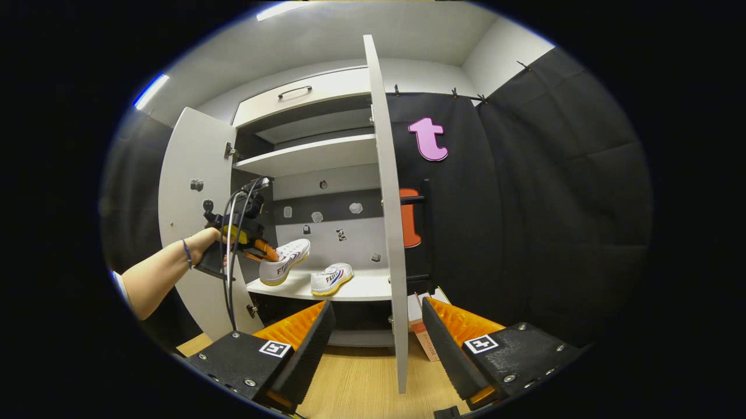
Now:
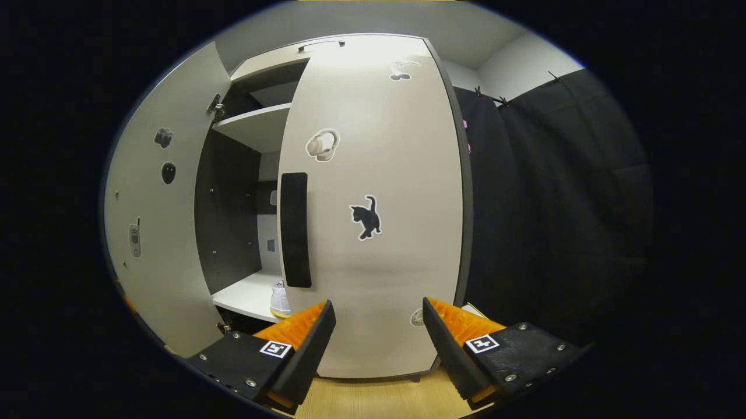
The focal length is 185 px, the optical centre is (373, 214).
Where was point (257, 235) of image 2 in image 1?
[277, 241]
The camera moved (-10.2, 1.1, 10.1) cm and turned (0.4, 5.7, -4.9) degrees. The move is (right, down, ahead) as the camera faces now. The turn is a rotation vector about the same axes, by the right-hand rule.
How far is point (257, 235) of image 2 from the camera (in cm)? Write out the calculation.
In image 1: (277, 241)
Lens distortion: too large to triangulate
Depth ≈ 57.5 cm
